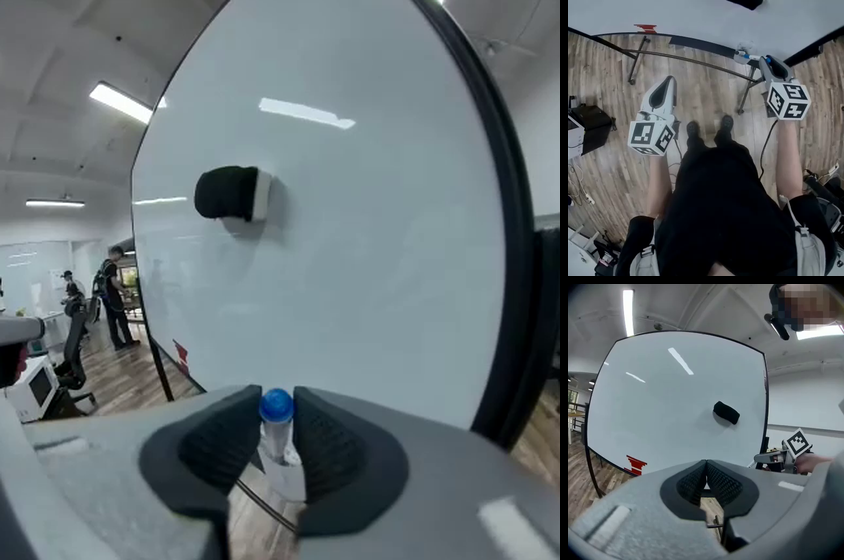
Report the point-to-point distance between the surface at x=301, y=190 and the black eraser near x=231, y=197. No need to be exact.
approximately 7 cm
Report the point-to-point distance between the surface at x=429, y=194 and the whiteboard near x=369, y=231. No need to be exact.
approximately 5 cm
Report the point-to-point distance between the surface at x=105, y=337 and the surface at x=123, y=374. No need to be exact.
approximately 197 cm
